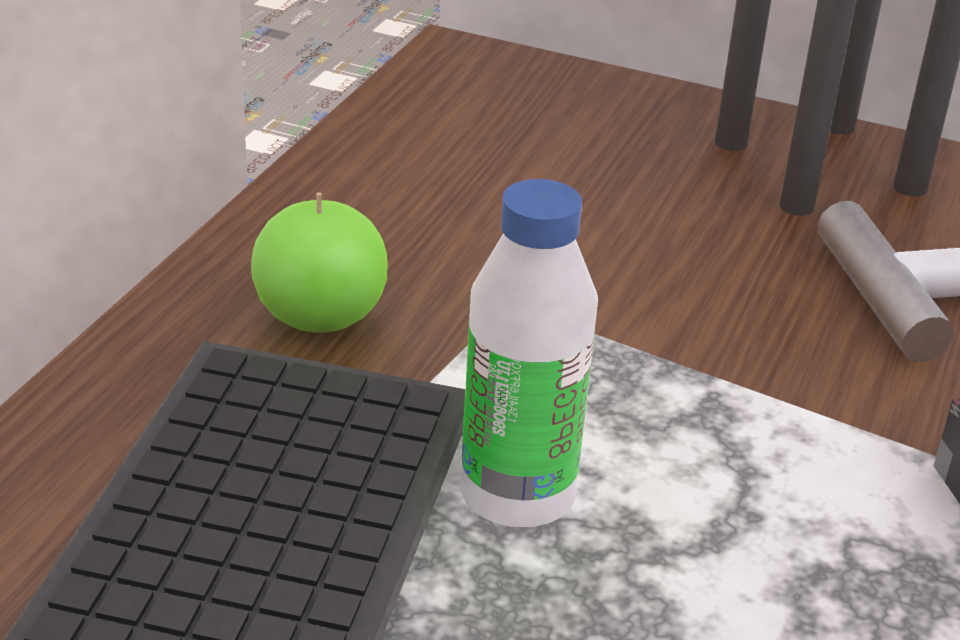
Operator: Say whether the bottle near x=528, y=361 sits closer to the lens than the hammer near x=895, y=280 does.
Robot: Yes
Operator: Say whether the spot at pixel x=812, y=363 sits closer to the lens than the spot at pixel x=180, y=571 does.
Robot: No
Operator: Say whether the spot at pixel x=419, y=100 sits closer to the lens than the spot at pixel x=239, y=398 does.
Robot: No
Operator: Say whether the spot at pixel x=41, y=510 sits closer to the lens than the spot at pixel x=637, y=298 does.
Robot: Yes
